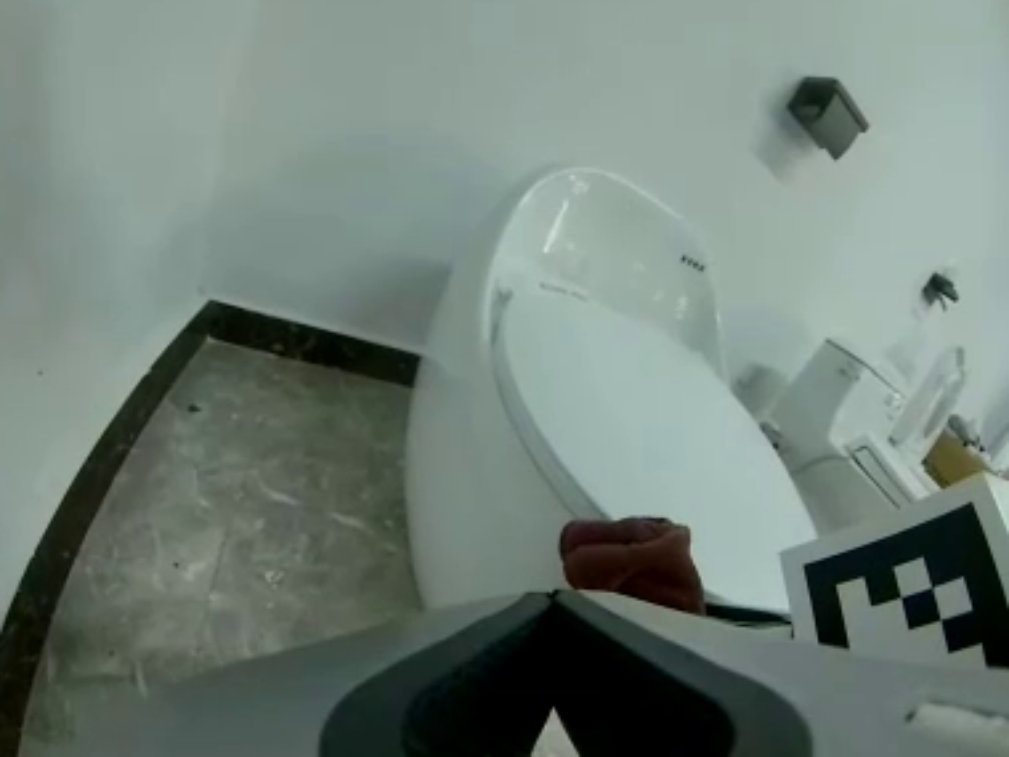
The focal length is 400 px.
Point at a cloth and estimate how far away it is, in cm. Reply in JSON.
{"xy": [630, 559], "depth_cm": 18.2}
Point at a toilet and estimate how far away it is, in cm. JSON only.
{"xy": [612, 399], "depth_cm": 34.7}
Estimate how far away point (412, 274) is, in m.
0.798
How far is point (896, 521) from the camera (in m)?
0.083
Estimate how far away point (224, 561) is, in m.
0.435
